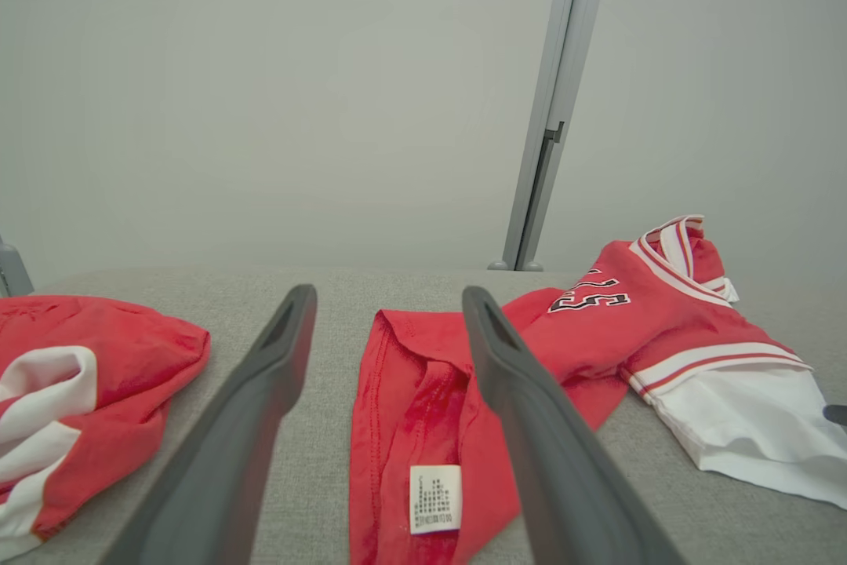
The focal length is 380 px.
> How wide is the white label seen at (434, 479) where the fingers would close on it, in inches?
0.9 in
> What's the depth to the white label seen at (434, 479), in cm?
18.3 cm
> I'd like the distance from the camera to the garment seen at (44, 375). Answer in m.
0.183 m
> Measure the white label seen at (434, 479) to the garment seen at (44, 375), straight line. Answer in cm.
19.9 cm
